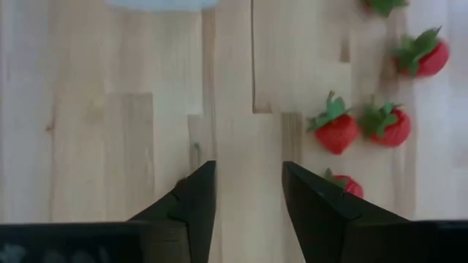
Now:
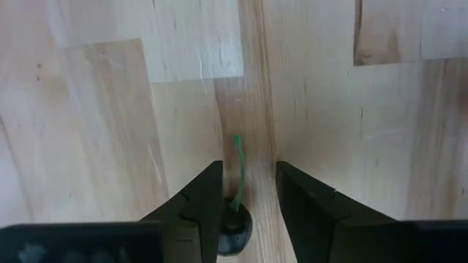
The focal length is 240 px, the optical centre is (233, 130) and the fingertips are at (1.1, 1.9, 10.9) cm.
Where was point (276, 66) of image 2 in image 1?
[217, 111]
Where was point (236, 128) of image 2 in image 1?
[196, 141]
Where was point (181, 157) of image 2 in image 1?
[165, 157]
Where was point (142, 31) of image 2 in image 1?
[154, 87]
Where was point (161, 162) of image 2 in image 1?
[152, 160]
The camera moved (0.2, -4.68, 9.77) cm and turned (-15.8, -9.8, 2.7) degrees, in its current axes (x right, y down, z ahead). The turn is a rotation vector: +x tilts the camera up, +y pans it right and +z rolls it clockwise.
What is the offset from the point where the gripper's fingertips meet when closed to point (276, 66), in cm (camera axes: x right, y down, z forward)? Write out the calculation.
Match in image 1: (217, 111)
Lens distortion: small
Corrected for the turn = (217, 111) rotated by (15.8, 9.8, -2.7) degrees = (256, 41)
Disparity in y = 41 - 66 = -25 px
Pixels from centre = 41 - 130 = -89 px
Depth = (focal length · move down - pixels from centre · move ahead) / disparity = (240 · (-4.68) - (-89) · 9.77) / (-25) = (-1123.2 - (-869.53)) / (-25) = -253.67 / (-25) = 10.1 cm
Right of the camera = (x - centre x) · depth / focal length = (276 - 233) · 10.1 / 240 = 1.8 cm
Down from the camera = (y - centre y) · depth / focal length = (66 - 130) · 10.1 / 240 = -2.7 cm
Offset = (right, down, depth) - fingertips = (1.8, -2.7, 10.1) - (1.1, 1.9, 10.9) = (0.7, -4.6, -0.8) cm
Would closing now pinch that exact spot? no
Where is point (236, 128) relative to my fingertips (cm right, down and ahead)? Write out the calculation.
Match in image 1: (196, 141)
Lens distortion: small
Corrected for the turn = (196, 141) rotated by (15.8, 9.8, -2.7) degrees = (236, 75)
Disparity in y = 75 - 128 = -53 px
Pixels from centre = 75 - 130 = -55 px
Depth = (focal length · move down - pixels from centre · move ahead) / disparity = (240 · (-4.68) - (-55) · 9.77) / (-53) = (-1123.2 - (-537.35)) / (-53) = -585.85 / (-53) = 11.1 cm
Right of the camera = (x - centre x) · depth / focal length = (236 - 233) · 11.1 / 240 = 0.1 cm
Down from the camera = (y - centre y) · depth / focal length = (128 - 130) · 11.1 / 240 = -0.1 cm
Offset = (right, down, depth) - fingertips = (0.1, -0.1, 11.1) - (1.1, 1.9, 10.9) = (-1.0, -2.0, 0.2) cm
Would closing now pinch that exact spot? no
